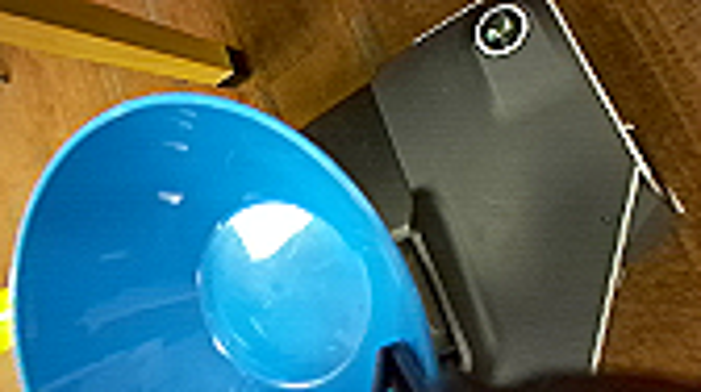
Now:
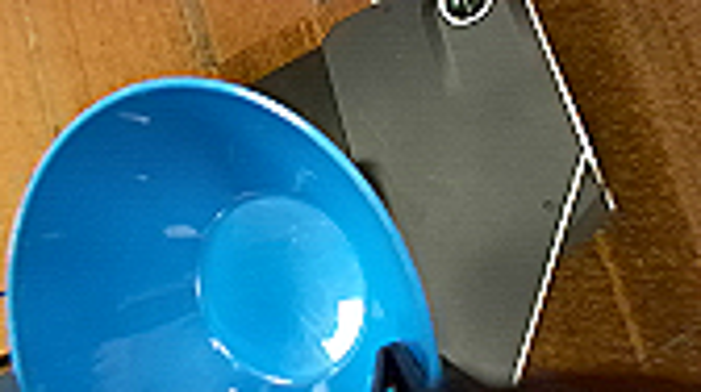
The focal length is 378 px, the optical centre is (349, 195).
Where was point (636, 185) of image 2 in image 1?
out of view
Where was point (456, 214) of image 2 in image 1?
[514, 232]
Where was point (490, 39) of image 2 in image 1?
[530, 65]
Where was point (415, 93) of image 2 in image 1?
[463, 122]
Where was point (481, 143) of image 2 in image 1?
[532, 164]
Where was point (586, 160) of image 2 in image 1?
[640, 171]
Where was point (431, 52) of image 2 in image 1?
[475, 82]
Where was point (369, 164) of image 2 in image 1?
[426, 191]
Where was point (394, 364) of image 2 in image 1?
on the gripper
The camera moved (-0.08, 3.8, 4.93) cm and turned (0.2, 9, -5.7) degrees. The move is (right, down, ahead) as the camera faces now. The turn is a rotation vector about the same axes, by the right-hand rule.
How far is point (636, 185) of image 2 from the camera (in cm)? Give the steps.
Same point in image 1: out of view, so can't triangulate
Estimated depth ≈ 58.7 cm
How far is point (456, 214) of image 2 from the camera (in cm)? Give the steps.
Same point in image 1: (514, 232)
Lens distortion: small
With the camera's turn undone = (514, 232) rotated by (-0.2, -9, 5.7) degrees = (443, 244)
Shift in y = 244 - 214 = 30 px
Pixels from centre = 244 - 195 = 49 px
Depth = (focal length * move down - pixels from centre * move ahead) / shift = (378 * 3.8 - 49 * 4.93) / 30 = (1436.4 - 241.57) / 30 = 1194.83 / 30 = 39.8 cm
